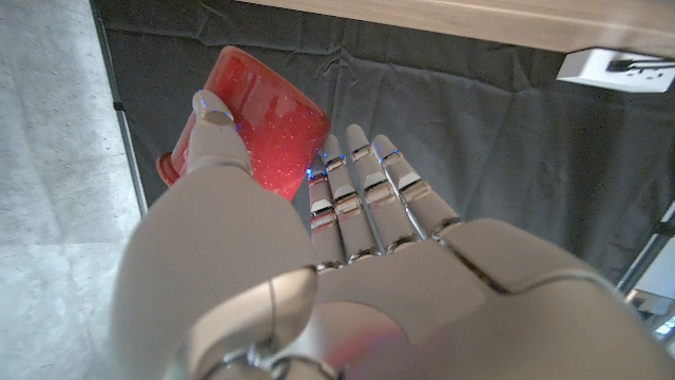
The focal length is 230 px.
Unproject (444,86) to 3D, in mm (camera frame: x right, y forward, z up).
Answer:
(257, 539, 232)

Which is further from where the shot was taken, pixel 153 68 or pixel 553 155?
pixel 153 68

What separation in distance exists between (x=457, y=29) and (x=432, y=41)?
0.189 feet

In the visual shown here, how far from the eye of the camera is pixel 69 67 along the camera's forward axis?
2.364 feet

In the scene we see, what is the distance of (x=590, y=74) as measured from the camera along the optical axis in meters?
0.432

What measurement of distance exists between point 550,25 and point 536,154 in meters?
0.262

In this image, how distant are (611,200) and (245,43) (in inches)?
37.07

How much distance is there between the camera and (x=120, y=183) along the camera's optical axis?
94.7 cm

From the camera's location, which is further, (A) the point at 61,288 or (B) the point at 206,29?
(A) the point at 61,288

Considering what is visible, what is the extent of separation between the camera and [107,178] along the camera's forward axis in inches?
35.19

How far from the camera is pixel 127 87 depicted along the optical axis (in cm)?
78.0

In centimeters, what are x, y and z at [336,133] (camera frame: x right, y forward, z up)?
(1.2, 63.6, 15.6)

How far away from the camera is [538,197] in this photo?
560 millimetres

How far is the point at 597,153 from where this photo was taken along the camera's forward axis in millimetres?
509

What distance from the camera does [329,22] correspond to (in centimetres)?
55.3

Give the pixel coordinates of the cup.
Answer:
(258, 116)

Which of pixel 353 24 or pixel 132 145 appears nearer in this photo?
pixel 353 24

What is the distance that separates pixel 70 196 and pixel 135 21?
0.576 metres
